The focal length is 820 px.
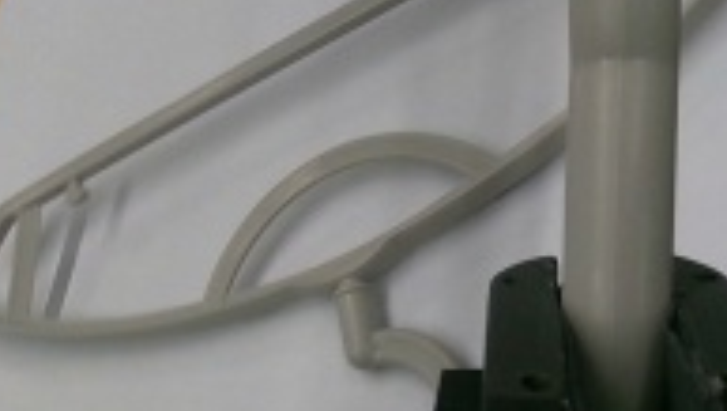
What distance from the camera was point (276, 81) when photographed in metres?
0.351

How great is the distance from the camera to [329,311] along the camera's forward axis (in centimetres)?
28.4

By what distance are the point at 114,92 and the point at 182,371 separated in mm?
157

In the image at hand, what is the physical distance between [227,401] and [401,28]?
152 millimetres

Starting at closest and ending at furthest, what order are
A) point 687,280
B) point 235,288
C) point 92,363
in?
1. point 687,280
2. point 235,288
3. point 92,363

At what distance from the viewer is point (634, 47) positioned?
0.088 m

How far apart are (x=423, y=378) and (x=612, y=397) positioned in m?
0.163

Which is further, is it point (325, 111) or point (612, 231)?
point (325, 111)

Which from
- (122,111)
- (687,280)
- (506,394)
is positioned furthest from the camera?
(122,111)

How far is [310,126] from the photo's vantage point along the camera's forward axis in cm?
32.8

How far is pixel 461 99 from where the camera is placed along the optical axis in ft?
0.953

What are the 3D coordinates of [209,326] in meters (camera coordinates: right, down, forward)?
(-0.055, 0.045, 0.313)

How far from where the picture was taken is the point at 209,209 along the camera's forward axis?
0.341 metres

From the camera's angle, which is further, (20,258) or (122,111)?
(122,111)

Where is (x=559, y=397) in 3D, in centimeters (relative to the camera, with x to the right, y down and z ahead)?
(1.8, 1.8, 7.4)

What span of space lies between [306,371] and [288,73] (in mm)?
129

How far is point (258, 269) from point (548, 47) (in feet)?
0.431

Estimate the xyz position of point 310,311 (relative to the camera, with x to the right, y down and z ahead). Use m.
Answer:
(-0.017, 0.037, 0.289)

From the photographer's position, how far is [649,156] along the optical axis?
3.45 inches

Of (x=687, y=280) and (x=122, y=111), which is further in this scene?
(x=122, y=111)

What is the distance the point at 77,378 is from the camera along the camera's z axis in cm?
34.2

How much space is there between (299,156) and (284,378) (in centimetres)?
8.8

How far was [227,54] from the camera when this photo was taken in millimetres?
376
